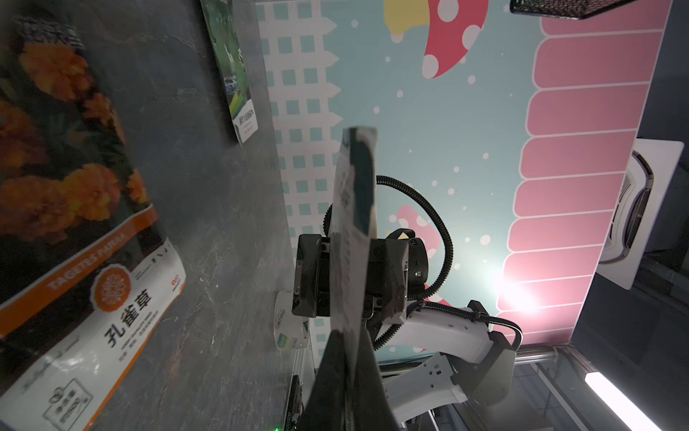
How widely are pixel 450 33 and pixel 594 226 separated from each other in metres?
0.671

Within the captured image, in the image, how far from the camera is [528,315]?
0.805 metres

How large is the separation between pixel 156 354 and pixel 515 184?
0.782 meters

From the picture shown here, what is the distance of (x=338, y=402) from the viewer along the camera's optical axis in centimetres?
6.2

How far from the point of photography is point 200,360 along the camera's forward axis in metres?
0.214

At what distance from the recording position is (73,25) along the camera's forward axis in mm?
127

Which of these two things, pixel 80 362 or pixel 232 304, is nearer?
pixel 80 362

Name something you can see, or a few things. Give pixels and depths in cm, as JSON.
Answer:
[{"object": "marigold packet", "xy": [74, 231], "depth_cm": 11.7}]

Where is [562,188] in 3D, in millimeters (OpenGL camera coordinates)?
(593, 55, -665)

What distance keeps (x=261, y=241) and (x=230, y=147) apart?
0.152 meters

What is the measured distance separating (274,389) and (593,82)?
3.082 feet

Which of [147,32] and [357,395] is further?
[147,32]

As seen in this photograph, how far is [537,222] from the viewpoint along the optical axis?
694 mm

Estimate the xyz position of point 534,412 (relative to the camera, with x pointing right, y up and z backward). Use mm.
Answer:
(550, -561, -709)

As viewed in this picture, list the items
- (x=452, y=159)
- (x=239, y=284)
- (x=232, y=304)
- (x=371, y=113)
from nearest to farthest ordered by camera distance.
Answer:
1. (x=232, y=304)
2. (x=239, y=284)
3. (x=371, y=113)
4. (x=452, y=159)

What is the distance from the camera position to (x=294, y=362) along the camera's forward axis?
1.849 ft

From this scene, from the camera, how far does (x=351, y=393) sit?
7.0cm

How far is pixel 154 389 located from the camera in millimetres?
164
